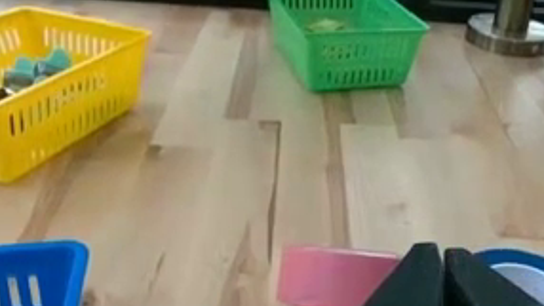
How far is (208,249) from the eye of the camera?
13.54 inches

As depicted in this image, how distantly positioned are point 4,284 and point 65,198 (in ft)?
0.447

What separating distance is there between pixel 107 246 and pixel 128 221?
0.024 m

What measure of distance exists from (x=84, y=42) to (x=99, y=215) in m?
0.181

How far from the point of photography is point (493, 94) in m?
0.547

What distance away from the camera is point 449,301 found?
0.280 feet

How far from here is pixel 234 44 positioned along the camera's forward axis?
2.069 ft

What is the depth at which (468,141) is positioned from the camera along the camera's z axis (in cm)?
46.3

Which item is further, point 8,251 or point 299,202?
point 299,202

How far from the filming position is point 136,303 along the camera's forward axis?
0.307 metres

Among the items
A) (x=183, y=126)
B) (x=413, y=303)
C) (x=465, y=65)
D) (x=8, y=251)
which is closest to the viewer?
(x=413, y=303)

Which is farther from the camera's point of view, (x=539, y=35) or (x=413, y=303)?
(x=539, y=35)

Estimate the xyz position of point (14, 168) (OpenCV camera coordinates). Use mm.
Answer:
(-152, 10, 403)

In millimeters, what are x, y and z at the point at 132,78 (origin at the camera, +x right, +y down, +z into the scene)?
(-99, -54, 476)

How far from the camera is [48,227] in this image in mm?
365

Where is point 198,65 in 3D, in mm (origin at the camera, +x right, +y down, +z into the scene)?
(-63, -79, 582)

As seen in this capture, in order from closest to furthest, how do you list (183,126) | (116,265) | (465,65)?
(116,265), (183,126), (465,65)

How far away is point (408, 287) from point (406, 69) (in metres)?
0.476

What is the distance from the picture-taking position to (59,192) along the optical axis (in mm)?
396

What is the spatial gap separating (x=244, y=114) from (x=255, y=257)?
17.9 cm

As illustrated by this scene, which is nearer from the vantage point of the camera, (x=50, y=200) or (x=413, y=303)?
(x=413, y=303)

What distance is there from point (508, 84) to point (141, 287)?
0.404m

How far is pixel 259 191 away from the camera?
400 mm
